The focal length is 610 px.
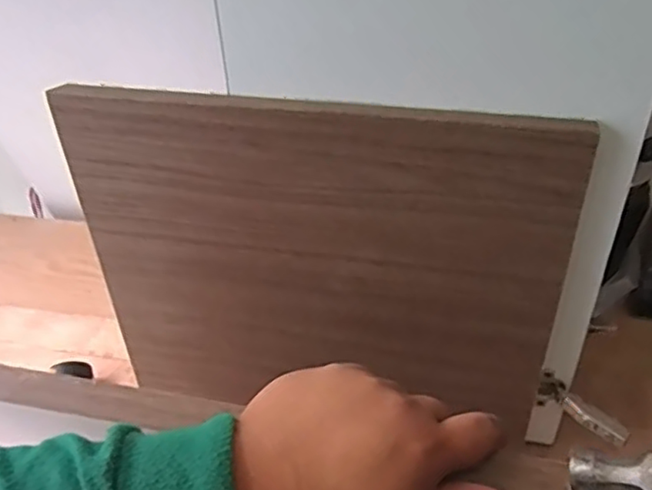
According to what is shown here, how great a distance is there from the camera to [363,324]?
0.653 meters

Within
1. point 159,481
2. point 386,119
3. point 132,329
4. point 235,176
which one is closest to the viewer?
point 159,481

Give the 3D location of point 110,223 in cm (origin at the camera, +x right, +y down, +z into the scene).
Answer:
(-21.6, -2.2, 62.6)

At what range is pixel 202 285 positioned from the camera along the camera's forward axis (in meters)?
0.656

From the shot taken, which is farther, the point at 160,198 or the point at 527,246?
the point at 160,198

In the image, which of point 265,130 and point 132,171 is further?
point 132,171

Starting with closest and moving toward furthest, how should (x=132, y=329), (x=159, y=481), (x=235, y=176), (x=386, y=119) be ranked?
1. (x=159, y=481)
2. (x=386, y=119)
3. (x=235, y=176)
4. (x=132, y=329)

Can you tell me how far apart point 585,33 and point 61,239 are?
807 mm

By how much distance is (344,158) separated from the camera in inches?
20.37

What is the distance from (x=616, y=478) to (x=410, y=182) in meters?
0.292

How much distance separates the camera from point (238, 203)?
570 mm

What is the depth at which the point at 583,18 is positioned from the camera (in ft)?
1.976

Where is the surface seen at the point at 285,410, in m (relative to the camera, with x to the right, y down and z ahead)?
(-0.020, 0.080, 0.302)

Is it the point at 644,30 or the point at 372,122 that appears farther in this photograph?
the point at 644,30

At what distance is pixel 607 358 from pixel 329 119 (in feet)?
1.707

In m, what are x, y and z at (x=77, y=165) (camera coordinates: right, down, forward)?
(-0.235, -0.076, 0.590)

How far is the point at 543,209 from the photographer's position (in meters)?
0.508

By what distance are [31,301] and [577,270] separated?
75.9 centimetres

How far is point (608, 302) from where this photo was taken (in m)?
0.735

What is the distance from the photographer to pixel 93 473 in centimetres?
27.0

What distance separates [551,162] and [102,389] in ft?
1.193

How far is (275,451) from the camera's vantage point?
0.284 m

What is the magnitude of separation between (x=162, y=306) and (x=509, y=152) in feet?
1.351
